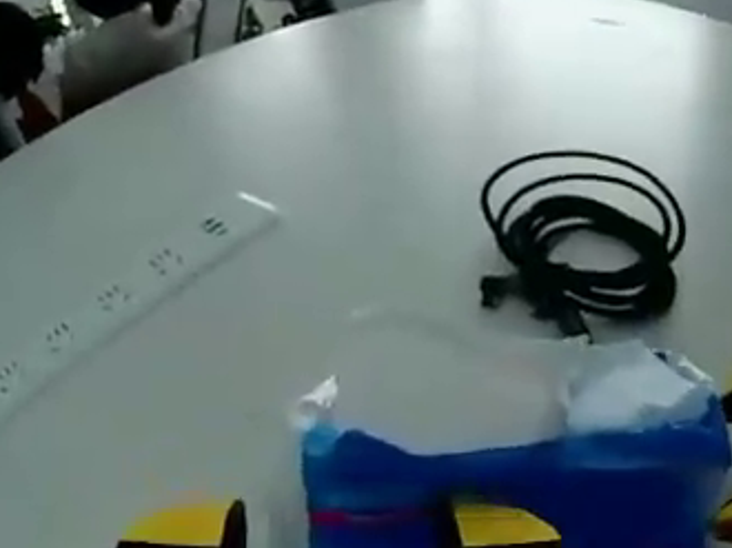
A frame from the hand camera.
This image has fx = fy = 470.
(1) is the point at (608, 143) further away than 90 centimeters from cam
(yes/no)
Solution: no
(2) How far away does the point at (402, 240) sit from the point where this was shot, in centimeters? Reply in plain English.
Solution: Measured from the camera, the point at (402, 240) is 32.2 centimeters away.
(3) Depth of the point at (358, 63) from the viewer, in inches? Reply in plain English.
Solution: From the viewpoint of this photo, the point at (358, 63) is 27.0 inches away.
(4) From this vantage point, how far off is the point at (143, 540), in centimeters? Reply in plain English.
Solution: The z-distance from the camera to the point at (143, 540) is 7.8 centimeters.
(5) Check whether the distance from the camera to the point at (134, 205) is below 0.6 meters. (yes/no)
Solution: yes
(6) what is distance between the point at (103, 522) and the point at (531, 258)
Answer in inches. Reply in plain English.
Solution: Between the point at (103, 522) and the point at (531, 258), the distance is 10.8 inches.
